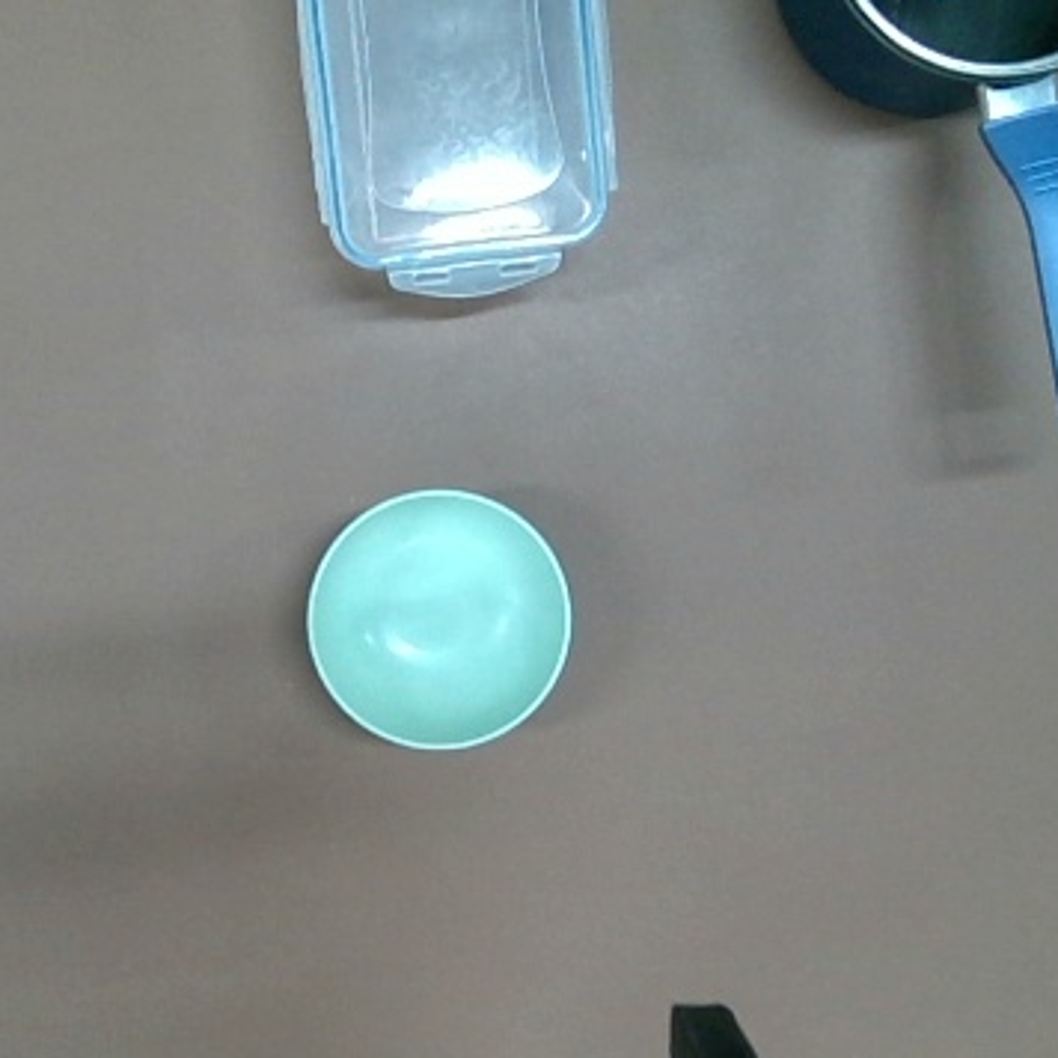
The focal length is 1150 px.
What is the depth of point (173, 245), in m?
0.603
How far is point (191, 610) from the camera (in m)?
0.632
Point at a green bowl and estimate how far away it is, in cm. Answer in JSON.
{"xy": [438, 598], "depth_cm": 62.3}
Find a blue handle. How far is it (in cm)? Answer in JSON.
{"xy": [1038, 147], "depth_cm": 52.1}
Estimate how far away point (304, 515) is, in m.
0.625
